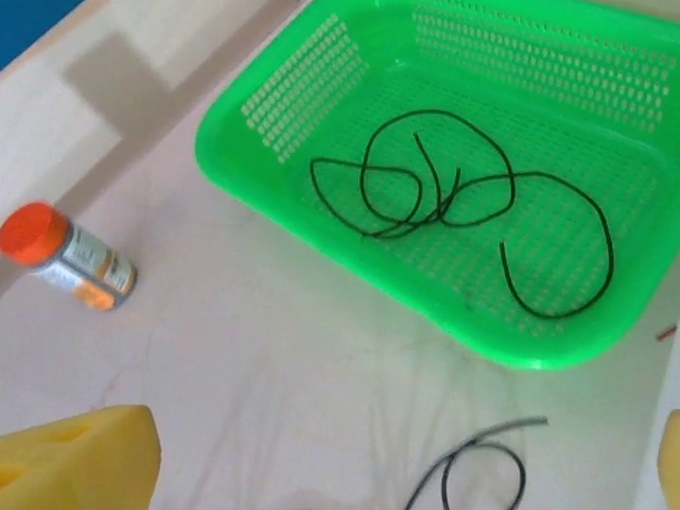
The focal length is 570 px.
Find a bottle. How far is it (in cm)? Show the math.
Position in the image: (39, 239)
Edge pixels: (8, 218), (128, 296)
Size in pixels = √((128 − 8)² + (296 − 218)²) = 143 px
Actual size ≈ 11.6 cm
Distance from the camera = focal length × actual size ÷ size in pixels = 570 × 11.6 ÷ 143 = 46.2 cm
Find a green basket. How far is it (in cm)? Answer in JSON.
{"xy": [604, 98], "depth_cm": 45.2}
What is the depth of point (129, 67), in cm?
64.4
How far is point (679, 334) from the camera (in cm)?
27.8
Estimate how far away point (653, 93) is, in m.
0.420
